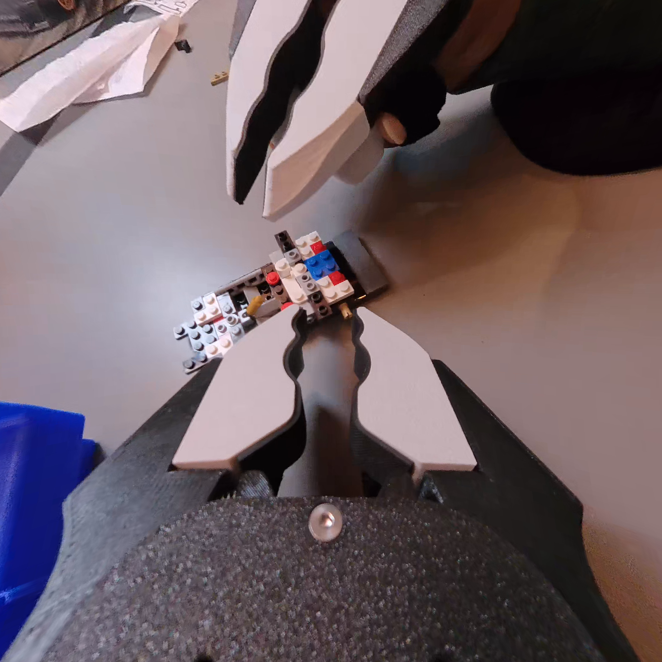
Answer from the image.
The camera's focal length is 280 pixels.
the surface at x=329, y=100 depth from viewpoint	102mm
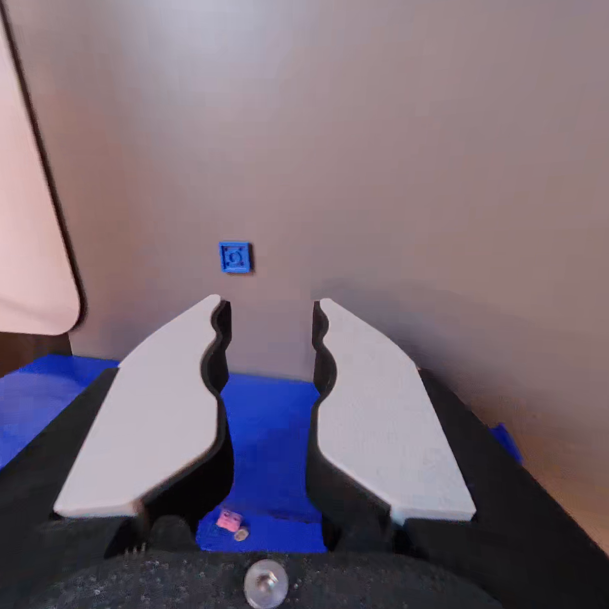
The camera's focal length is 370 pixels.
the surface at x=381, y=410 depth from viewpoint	82mm
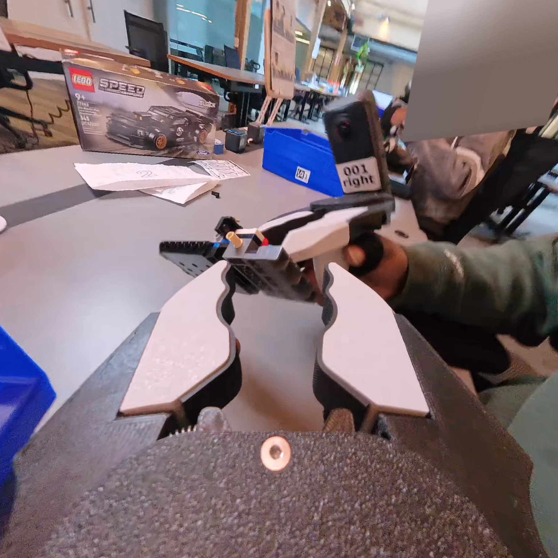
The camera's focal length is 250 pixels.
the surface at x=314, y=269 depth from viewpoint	169mm
